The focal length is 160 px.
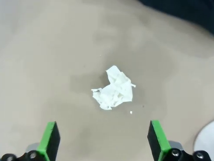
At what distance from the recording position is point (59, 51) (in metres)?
0.270

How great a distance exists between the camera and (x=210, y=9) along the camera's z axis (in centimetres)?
16.9

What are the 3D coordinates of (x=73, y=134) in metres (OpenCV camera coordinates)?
(-0.069, 0.107, 0.304)

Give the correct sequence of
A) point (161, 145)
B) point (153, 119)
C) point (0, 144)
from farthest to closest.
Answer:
1. point (0, 144)
2. point (153, 119)
3. point (161, 145)

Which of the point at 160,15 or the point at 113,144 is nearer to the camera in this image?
the point at 160,15

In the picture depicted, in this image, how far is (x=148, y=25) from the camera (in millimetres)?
248

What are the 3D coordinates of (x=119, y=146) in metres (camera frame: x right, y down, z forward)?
(0.024, 0.132, 0.302)

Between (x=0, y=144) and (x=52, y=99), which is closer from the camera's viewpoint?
(x=52, y=99)

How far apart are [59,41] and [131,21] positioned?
0.415 ft

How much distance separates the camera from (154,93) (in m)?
0.273

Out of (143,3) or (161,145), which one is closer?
(161,145)

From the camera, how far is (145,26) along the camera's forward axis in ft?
0.818

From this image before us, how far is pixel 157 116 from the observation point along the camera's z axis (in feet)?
0.923

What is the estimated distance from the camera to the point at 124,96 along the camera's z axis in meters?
0.274

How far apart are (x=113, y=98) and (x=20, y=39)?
0.684 ft

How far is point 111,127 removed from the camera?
293 millimetres

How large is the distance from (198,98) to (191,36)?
11.7cm

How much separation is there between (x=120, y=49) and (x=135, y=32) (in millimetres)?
38

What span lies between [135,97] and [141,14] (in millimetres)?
144

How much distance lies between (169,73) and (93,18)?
159 millimetres

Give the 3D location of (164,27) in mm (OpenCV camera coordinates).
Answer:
(95, -90, 247)

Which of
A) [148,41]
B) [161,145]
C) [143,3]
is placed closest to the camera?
[161,145]

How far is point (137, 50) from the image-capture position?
0.849 feet
